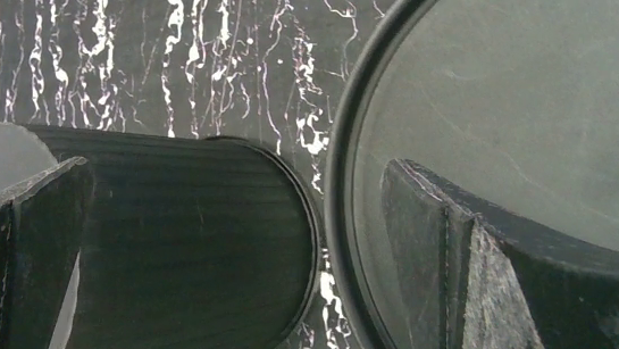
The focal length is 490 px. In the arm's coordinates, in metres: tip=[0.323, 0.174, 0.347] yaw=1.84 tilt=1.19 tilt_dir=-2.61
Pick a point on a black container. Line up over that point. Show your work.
Black container: pixel (168, 244)
Going straight down, the gripper lands at: (336, 185)
Offset right in the picture ≈ -0.153 m
Offset up in the picture ≈ -0.029 m
Picture right, in the arm's axes = (cos(yaw), sin(yaw)) = (cos(1.84), sin(1.84)) = (-0.266, 0.964)
Picture up, in the arm's axes = (-sin(yaw), cos(yaw)) = (-0.964, -0.266)
Move = offset right · picture right + offset up · picture up = -0.153 · (-0.266, 0.964) + (-0.029) · (-0.964, -0.266) = (0.069, -0.140) m
Target = tip + move = (0.323, 0.174) + (0.069, -0.140) = (0.392, 0.034) m
Distance to move = √(0.069² + (-0.140)²) = 0.156 m
Lined up before the move (within 0.02 m)? 0.156 ≥ 0.02, so no
